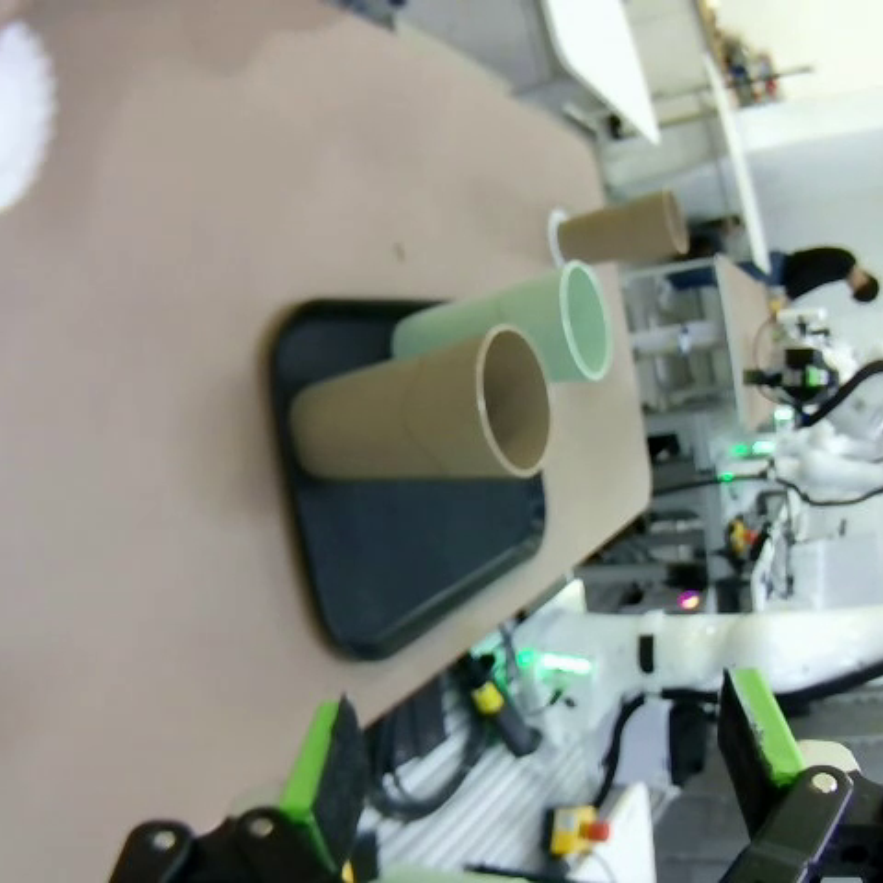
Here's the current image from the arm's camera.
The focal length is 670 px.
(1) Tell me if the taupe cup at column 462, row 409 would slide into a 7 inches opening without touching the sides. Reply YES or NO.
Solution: YES
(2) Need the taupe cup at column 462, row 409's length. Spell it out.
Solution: seven inches
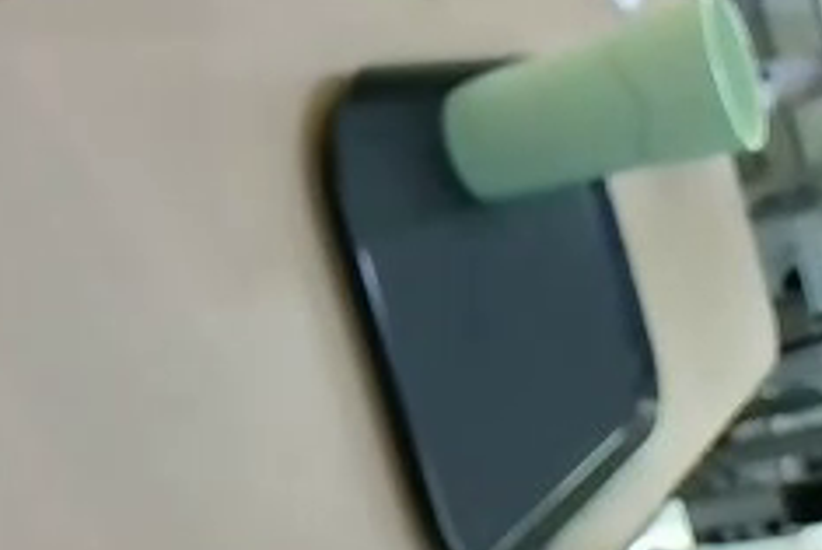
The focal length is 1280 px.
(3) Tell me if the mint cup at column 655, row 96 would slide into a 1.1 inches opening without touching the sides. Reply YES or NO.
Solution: NO
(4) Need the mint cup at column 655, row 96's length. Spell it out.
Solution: seven inches
